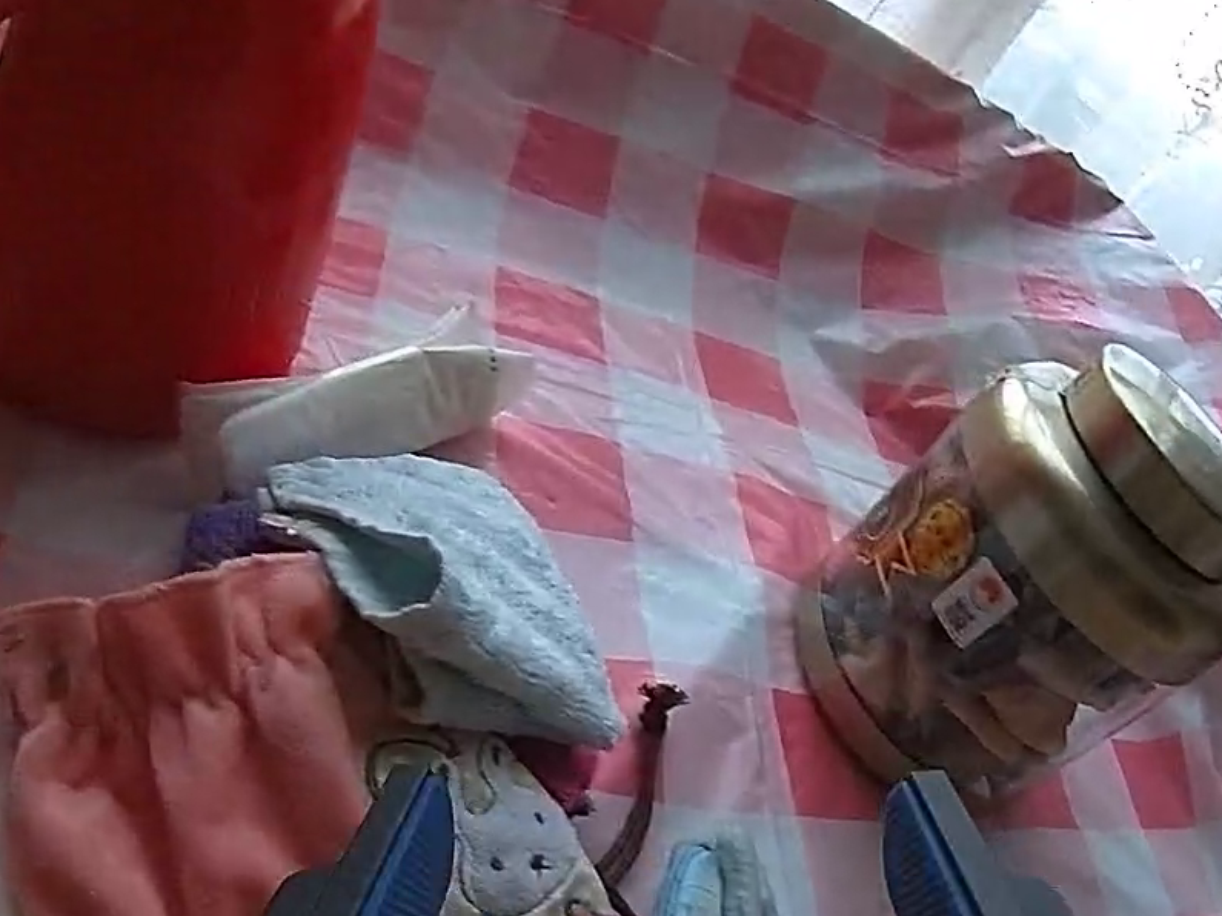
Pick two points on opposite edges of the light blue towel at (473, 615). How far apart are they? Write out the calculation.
Actual span: about 10.5 cm
Opposite edges: (344, 458), (582, 748)
Span in pixels = sqrt((582 - 344)^2 + (748 - 458)^2) = 375 px
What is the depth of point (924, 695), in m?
0.341
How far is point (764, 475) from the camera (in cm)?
44.6
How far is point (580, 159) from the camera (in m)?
0.499
